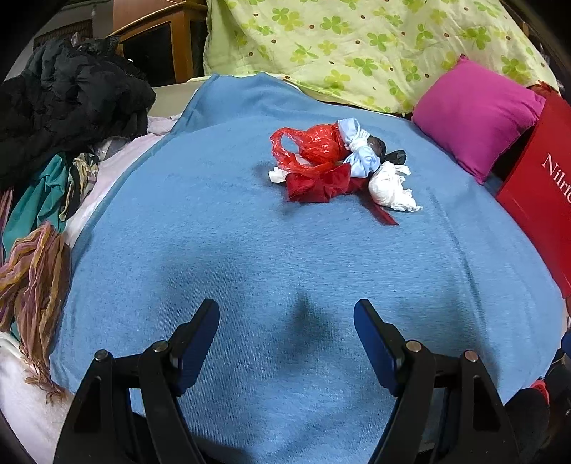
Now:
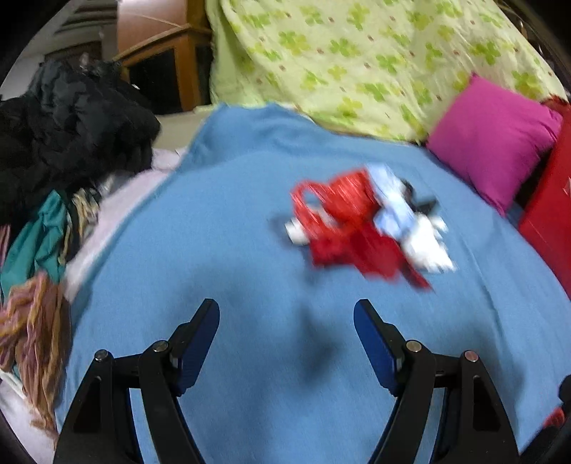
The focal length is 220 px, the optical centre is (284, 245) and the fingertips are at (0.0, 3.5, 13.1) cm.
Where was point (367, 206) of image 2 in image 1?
[336, 151]
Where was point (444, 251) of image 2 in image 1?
[408, 193]
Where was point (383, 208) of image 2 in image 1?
[350, 153]
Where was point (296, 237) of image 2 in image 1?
[274, 176]
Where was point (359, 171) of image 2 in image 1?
[332, 124]
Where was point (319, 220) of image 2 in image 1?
[294, 160]
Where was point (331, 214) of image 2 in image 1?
[304, 156]
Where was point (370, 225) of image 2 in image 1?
[339, 167]
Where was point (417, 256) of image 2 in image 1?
[382, 195]
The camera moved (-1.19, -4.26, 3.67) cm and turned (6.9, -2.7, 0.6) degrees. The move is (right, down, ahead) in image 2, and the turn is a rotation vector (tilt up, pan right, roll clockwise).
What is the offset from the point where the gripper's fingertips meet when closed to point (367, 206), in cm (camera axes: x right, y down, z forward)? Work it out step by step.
Match in image 1: (336, 151)
Lens distortion: too large to triangulate
Depth ~ 20.4 cm
Right of the camera ~ 8.2 cm
Down from the camera ~ -3.8 cm
Offset = (right, down, depth) - fingertips = (8.2, -3.8, 20.4) - (0.0, 3.5, 13.1) = (8.2, -7.3, 7.3) cm
Between the fingers? no
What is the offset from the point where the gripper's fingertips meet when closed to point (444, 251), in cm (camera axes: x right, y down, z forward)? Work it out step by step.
Match in image 1: (408, 193)
Lens distortion: too large to triangulate
Depth ~ 20.4 cm
Right of the camera ~ 18.4 cm
Down from the camera ~ 0.7 cm
Offset = (right, down, depth) - fingertips = (18.4, 0.7, 20.4) - (0.0, 3.5, 13.1) = (18.4, -2.8, 7.3) cm
Between the fingers? no
